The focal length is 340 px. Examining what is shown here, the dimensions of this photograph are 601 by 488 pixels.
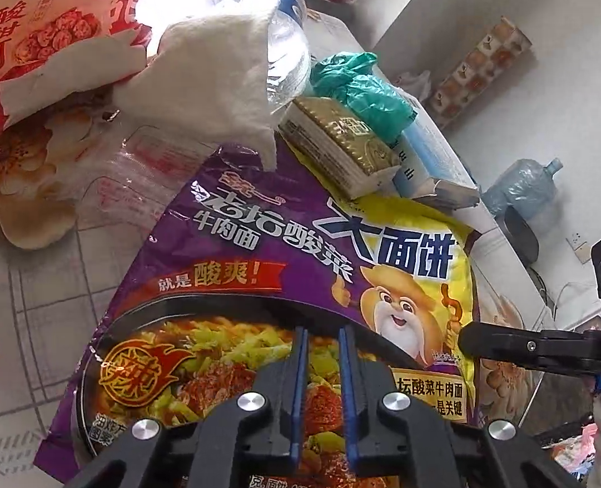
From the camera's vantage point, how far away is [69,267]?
0.379 ft

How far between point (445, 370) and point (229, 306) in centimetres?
10.3

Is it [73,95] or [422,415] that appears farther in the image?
[73,95]

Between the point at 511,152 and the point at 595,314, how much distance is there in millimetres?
917

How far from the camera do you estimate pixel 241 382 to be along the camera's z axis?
0.105m

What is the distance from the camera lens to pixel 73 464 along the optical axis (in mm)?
69

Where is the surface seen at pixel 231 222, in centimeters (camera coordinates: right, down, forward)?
(-3.0, -1.0, 14.7)

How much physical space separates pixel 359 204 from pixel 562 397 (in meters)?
1.533

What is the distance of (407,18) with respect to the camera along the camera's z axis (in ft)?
3.763

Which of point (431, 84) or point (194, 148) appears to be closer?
point (194, 148)

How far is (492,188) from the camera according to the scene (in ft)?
4.738

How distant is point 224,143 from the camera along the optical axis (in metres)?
0.164

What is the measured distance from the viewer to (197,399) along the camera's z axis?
0.097 m

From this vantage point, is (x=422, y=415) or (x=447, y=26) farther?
(x=447, y=26)

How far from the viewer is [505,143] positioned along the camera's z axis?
4.847ft

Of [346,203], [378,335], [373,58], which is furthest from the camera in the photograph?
[373,58]

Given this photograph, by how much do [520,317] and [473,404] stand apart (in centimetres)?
15.3

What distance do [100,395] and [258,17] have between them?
7.66 inches

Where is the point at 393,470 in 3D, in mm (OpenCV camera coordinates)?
(20, 50, 60)

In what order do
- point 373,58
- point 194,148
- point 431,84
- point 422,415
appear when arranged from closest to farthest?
1. point 422,415
2. point 194,148
3. point 373,58
4. point 431,84

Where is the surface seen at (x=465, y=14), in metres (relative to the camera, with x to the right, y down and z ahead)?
(0.766, -1.123, 1.228)

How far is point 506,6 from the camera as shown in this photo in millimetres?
1207

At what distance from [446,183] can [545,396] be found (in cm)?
129.9
